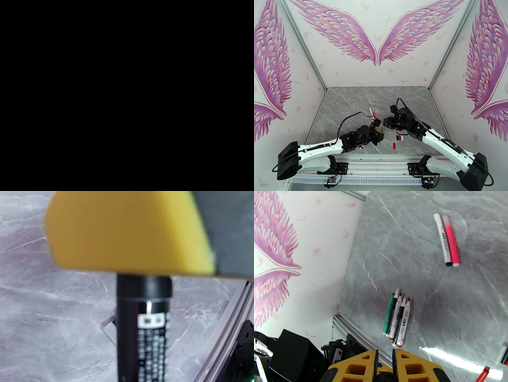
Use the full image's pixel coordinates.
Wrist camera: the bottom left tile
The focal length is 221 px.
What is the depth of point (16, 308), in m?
0.234
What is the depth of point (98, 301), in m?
0.297
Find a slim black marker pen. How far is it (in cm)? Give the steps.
Location: (144, 354)
Endpoints: (117, 358), (165, 358)
Size in pixels = 165 − 117 = 48 px
Actual size ≈ 1.3 cm
Distance = focal length × actual size / size in pixels = 221 × 1.3 / 48 = 6.0 cm
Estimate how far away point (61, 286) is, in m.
0.279
